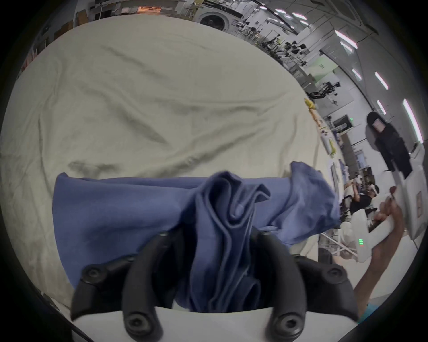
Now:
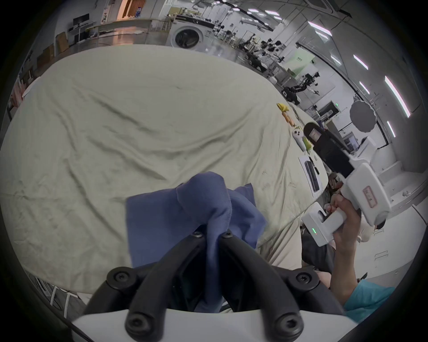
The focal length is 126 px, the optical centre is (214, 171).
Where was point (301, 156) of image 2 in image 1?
[327, 158]
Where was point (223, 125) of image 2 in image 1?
[256, 96]
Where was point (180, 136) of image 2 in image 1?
[201, 90]
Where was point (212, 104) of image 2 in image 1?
[243, 73]
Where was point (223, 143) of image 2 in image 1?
[257, 115]
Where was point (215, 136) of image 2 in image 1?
[248, 105]
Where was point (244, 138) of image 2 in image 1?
[279, 118]
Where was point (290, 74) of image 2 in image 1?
[310, 79]
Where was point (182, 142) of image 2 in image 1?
[203, 97]
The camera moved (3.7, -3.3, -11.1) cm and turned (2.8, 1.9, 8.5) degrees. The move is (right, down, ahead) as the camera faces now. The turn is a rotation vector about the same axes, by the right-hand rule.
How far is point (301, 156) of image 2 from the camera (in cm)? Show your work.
Match in image 1: (327, 158)
Lens distortion: too large to triangulate
Estimated depth ≈ 55.5 cm
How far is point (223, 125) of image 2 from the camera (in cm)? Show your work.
Match in image 1: (256, 96)
Lens distortion: too large to triangulate
Estimated depth ≈ 37.8 cm
